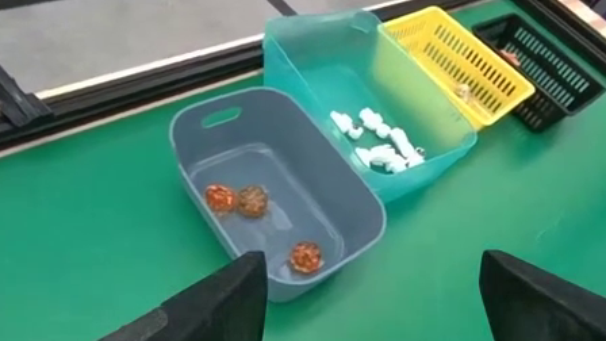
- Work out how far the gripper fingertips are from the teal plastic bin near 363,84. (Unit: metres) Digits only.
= 0.396
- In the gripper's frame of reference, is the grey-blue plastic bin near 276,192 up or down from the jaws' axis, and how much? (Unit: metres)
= 0.066 down
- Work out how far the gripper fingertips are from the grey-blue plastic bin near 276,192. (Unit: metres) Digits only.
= 0.262
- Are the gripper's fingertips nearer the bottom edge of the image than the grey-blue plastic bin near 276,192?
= yes
